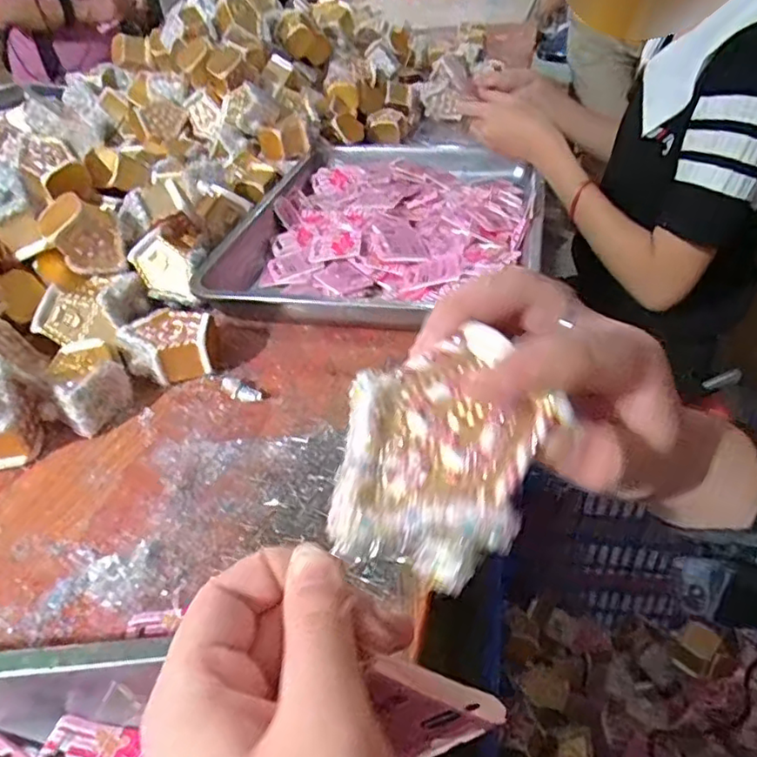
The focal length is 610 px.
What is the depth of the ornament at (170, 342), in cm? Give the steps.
Edge pixels: (116, 335), (208, 335)
Physical span ≈ 8.6 cm
Span in pixels = 208 − 116 = 92 px
Distance from the camera = focal length × physical span ÷ span in pixels = 610 × 8.6 ÷ 92 = 57.0 cm
